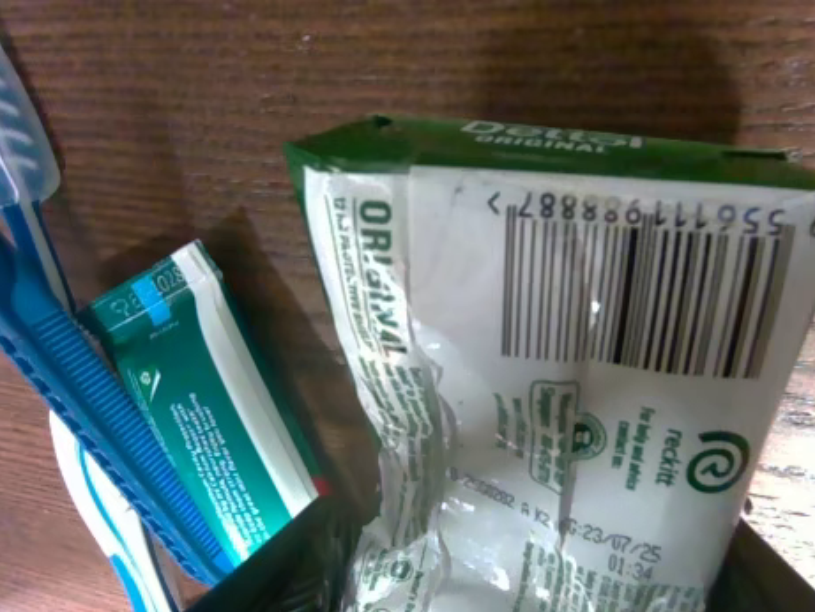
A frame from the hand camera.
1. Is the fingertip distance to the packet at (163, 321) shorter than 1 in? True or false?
False.
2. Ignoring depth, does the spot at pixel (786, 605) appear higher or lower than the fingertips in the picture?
Lower.
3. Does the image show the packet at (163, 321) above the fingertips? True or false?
True.
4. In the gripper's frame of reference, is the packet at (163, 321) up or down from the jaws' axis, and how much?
Up: 1.1 in.
